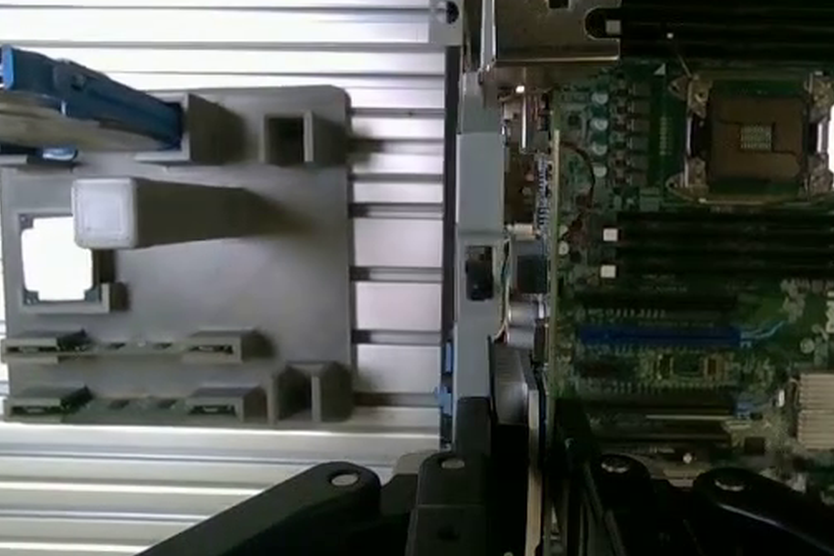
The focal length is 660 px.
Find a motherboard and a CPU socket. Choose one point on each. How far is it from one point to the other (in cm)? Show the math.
Motherboard: pixel (766, 216), depth: about 37.4 cm
CPU socket: pixel (756, 133), depth: about 37.2 cm
Difference in the image plane: about 4.8 cm
Depth difference = 37.4 - 37.2 = 0.2 cm
Straight-line distance = sqrt(difference in the image plane^2 + depth difference^2) = sqrt(4.8^2 + 0.2^2) = 4.8 cm
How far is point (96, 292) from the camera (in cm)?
38.9
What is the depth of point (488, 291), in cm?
23.3
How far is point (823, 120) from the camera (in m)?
0.366
